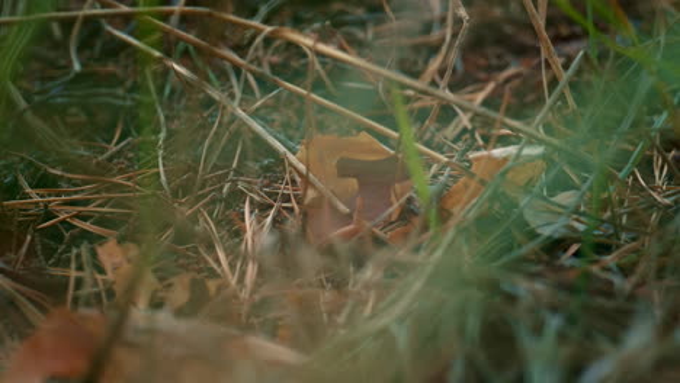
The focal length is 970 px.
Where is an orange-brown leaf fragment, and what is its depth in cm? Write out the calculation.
Location: (350, 180)
Endpoints: (305, 211), (391, 153)
Size in the image = √((391 − 305)² + (211 − 153)²) = 104 px
Physical size ≈ 4.2 cm
Distance = focal length × physical size / size in the image = 970 × 4.2 / 104 = 39.2 cm
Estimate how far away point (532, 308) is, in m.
0.32
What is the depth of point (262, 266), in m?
0.37
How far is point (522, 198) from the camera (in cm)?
38.0
